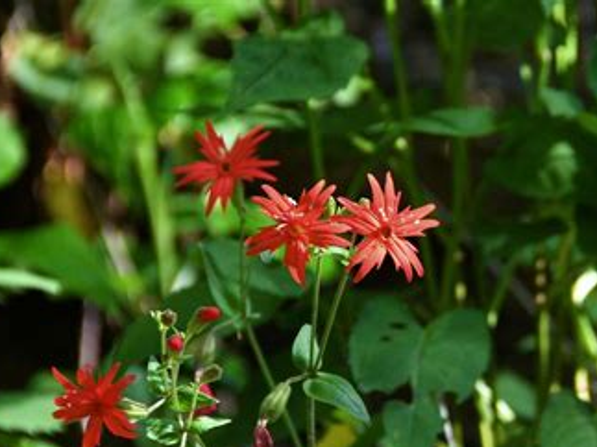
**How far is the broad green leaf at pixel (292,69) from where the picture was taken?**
approximately 939 millimetres

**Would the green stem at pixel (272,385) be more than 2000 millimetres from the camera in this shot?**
no

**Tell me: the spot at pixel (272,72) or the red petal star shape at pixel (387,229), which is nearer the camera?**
the red petal star shape at pixel (387,229)

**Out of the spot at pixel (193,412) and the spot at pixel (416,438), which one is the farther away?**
the spot at pixel (416,438)

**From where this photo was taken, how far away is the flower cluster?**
approximately 747 millimetres

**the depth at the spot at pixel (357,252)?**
approximately 747 millimetres

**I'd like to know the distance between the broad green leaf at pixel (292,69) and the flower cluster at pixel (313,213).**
approximately 204 millimetres

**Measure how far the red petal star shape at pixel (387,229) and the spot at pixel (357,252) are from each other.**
approximately 13 millimetres

